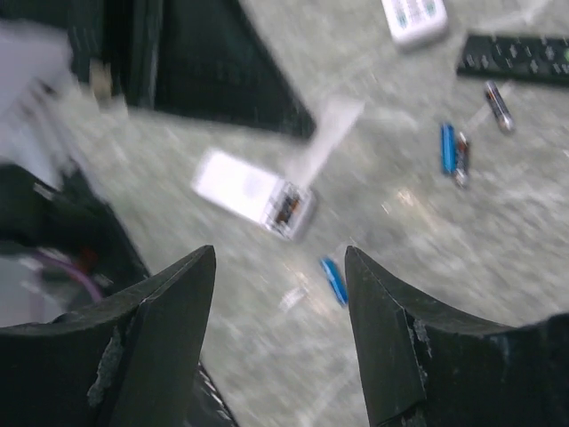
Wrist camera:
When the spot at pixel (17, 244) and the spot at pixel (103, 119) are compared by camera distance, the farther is the spot at pixel (103, 119).
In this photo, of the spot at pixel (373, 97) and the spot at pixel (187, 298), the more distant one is the spot at pixel (373, 97).
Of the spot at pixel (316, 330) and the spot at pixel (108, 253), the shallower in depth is the spot at pixel (316, 330).
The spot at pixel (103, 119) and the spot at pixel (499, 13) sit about 0.50 m from each other.
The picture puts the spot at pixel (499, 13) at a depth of 0.31 m.
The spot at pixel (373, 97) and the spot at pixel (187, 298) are 0.29 m apart.
